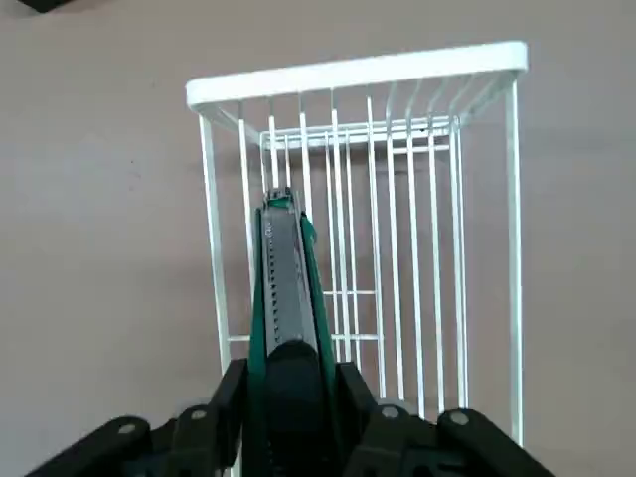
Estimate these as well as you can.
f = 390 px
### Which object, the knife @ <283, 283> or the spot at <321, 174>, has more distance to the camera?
the spot at <321, 174>

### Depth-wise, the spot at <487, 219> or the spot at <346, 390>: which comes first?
the spot at <346, 390>

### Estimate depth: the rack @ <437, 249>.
around 36.7 centimetres

